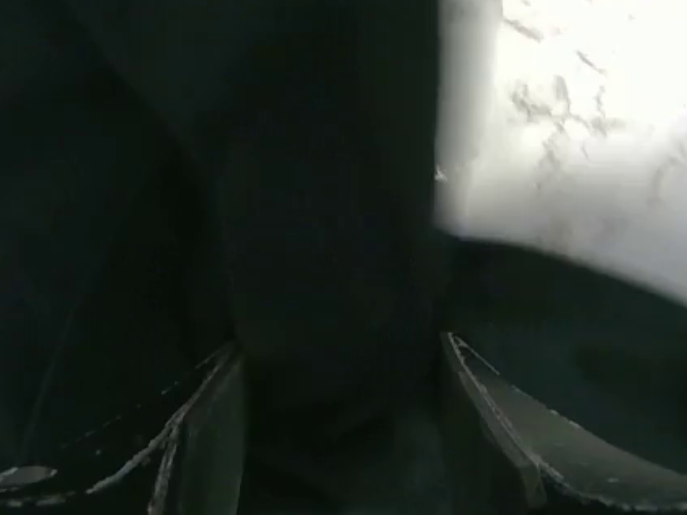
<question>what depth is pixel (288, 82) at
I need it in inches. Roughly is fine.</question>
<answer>5 in.</answer>
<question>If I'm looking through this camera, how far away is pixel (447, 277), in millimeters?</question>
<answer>164 mm.</answer>
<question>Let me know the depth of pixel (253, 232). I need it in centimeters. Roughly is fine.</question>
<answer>14 cm.</answer>
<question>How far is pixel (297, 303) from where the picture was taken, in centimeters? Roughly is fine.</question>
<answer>15 cm.</answer>
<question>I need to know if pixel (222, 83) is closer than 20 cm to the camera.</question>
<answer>Yes.</answer>
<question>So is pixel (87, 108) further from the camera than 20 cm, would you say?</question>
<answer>No.</answer>
